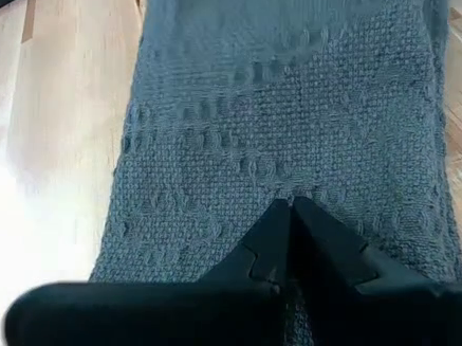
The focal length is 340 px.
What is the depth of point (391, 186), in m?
0.103
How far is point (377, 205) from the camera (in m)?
0.102
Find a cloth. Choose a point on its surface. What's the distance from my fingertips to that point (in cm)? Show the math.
Where the fingertips would meet: pixel (295, 218), depth ≈ 11.0 cm
Cloth: pixel (285, 106), depth ≈ 11.8 cm
Ahead = object depth − fingertip depth = 11.8 − 11.0 = 0.8 cm
Right of the fingertips ≈ -0.3 cm
Down from the fingertips ≈ -3.7 cm
Distance = √(ahead² + right² + down²) = √(0.8² + (-0.3)² + (-3.7)²) = 3.8 cm
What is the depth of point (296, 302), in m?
0.092
